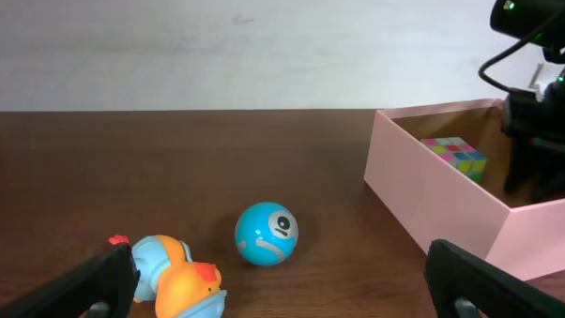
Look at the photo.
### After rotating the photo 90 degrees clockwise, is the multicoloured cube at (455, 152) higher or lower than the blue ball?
Lower.

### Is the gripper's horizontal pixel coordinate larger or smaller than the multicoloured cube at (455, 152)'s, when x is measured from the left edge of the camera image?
Smaller.

